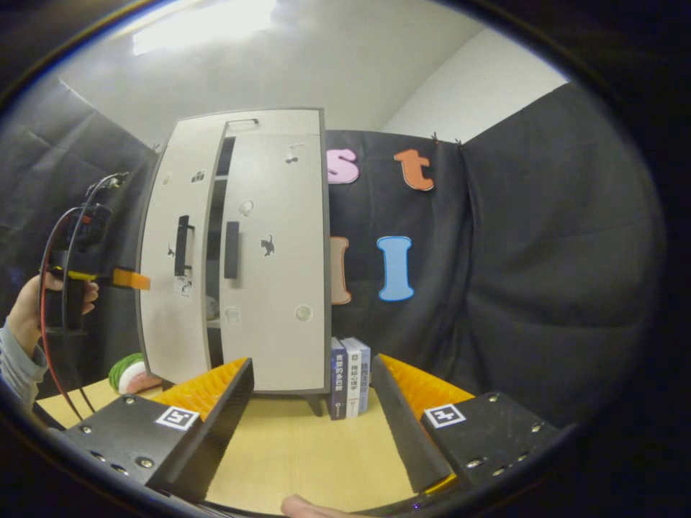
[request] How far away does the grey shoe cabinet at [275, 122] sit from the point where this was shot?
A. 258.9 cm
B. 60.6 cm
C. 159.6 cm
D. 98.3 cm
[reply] B. 60.6 cm
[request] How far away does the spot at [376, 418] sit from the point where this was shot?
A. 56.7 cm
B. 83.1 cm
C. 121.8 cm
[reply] A. 56.7 cm
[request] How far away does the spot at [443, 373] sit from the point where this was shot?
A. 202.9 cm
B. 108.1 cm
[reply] B. 108.1 cm
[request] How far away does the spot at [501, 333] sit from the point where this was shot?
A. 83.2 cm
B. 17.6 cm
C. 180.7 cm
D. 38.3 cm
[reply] A. 83.2 cm
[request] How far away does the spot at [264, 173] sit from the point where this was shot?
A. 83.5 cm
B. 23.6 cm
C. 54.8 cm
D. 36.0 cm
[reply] C. 54.8 cm
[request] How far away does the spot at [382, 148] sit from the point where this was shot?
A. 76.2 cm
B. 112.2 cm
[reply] B. 112.2 cm
